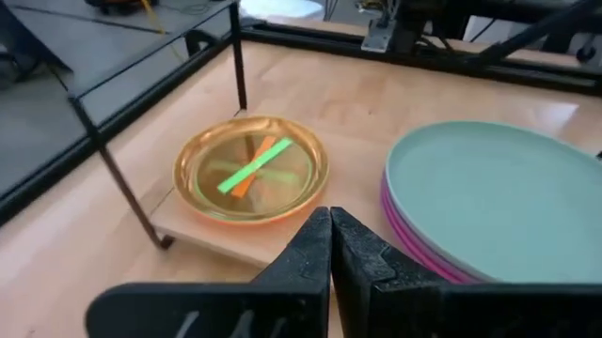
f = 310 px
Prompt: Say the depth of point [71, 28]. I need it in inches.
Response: ~111.3 inches

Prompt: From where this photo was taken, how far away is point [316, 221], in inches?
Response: ~3.6 inches

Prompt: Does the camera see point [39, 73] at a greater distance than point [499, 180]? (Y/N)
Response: Y

